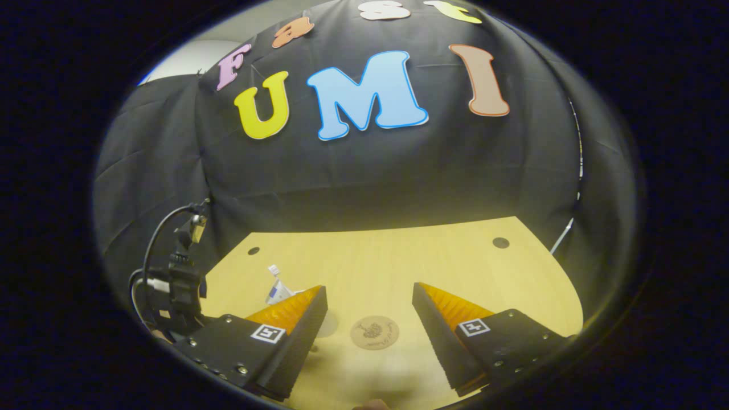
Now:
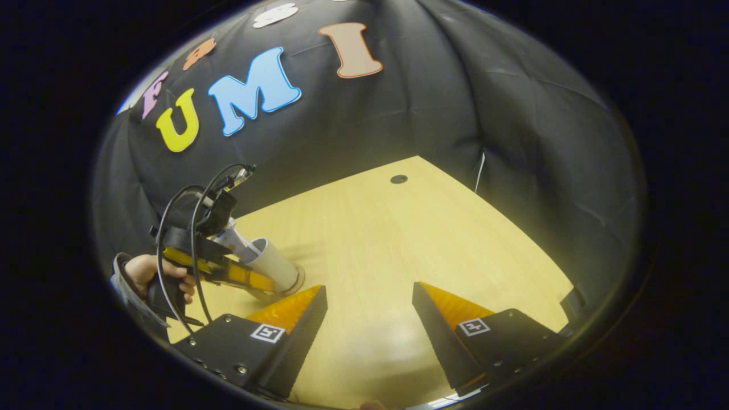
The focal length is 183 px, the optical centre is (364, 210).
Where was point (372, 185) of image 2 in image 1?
[475, 241]
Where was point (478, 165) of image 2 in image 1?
[561, 234]
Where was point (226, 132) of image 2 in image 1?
[323, 135]
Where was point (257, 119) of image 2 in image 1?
[366, 132]
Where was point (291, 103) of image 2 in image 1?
[413, 126]
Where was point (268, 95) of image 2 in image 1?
[386, 108]
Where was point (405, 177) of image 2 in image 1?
[507, 242]
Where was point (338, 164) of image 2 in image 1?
[442, 207]
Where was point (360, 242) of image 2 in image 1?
hidden
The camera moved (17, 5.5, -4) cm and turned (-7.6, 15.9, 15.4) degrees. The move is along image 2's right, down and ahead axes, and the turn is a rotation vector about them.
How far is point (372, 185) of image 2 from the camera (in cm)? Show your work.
In image 1: (475, 241)
Lens distortion: too large to triangulate
Depth by eye ~ 58.7 cm
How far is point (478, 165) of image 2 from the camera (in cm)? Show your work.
In image 1: (561, 234)
Lens distortion: too large to triangulate
Depth by eye ~ 57.2 cm
